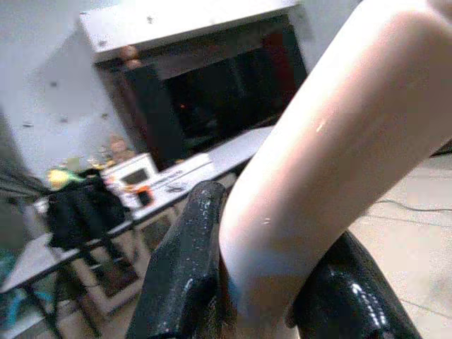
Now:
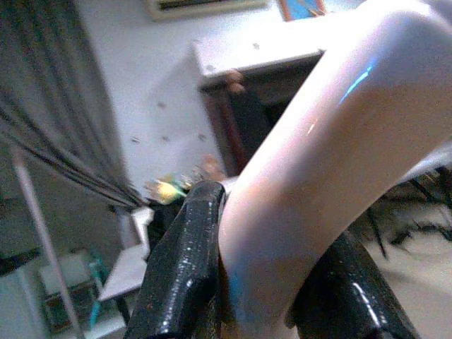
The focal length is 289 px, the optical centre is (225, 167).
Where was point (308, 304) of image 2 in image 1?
on the gripper
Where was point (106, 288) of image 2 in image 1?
[11, 278]
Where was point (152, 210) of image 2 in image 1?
[48, 198]
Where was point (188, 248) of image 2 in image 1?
on the gripper
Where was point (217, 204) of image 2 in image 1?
on the gripper
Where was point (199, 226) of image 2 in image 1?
on the gripper
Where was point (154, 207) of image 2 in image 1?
[51, 193]
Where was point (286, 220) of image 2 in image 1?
on the gripper
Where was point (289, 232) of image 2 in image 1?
on the gripper
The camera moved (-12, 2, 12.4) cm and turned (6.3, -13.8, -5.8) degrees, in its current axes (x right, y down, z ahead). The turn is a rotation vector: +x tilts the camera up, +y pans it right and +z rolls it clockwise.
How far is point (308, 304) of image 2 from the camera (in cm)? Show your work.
In image 1: it moves with the camera, so can't triangulate
Estimated depth ≈ 6.2 cm
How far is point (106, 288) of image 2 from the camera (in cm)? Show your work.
In image 1: (11, 278)
Lens distortion: small
With the camera's turn undone = (11, 278) rotated by (-6.3, 13.8, 5.8) degrees = (88, 281)
Parallax in x = 88 - 106 = -18 px
Pixels from centre = 88 - 225 = -137 px
Depth = (focal length × move right - pixels from centre × move ahead) / parallax = (289 × (-12) - (-137) × 12.4) / (-18) = (-3468 - (-1698.8)) / (-18) = -1769.2 / (-18) = 98.3 cm
